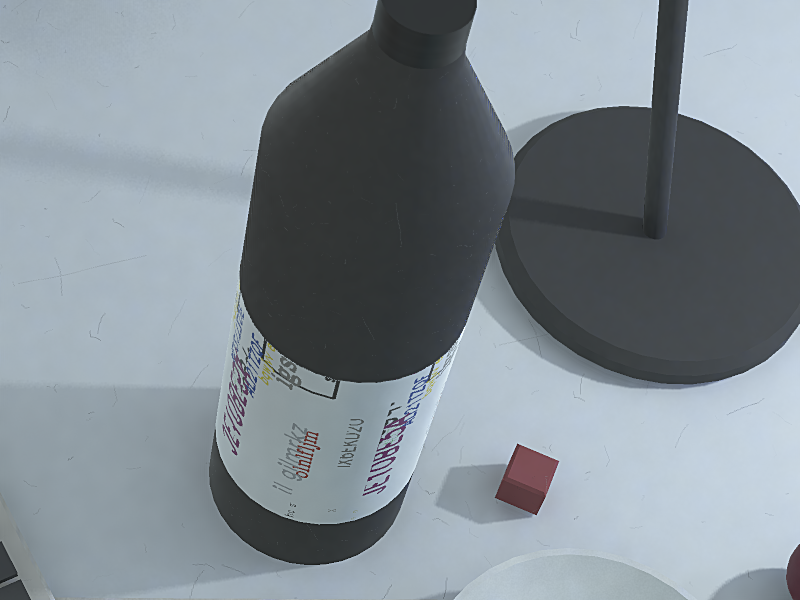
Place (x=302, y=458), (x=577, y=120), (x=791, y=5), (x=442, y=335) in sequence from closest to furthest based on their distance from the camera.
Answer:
(x=442, y=335) → (x=302, y=458) → (x=577, y=120) → (x=791, y=5)

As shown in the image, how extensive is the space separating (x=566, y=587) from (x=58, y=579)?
216 mm

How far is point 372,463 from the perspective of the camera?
70.9cm

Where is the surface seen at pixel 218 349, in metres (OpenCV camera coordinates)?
(-0.084, 0.023, 0.832)

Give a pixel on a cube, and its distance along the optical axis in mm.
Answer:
[527,479], 797 mm

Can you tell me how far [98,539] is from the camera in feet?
2.526

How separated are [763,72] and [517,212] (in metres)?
0.193

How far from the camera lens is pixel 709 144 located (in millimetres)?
925

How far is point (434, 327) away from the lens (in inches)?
24.97

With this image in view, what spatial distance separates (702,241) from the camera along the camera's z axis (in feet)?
2.919

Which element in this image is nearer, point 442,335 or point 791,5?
point 442,335

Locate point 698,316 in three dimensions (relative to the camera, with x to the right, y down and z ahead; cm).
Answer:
(14.3, 0.8, 86.4)

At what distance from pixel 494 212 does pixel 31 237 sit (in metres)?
0.322

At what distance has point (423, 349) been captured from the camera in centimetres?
64.4

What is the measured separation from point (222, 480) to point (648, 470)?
7.96 inches

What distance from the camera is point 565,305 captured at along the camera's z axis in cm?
85.5

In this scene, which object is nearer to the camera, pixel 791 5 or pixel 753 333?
pixel 753 333

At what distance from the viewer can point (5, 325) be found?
82.1 centimetres
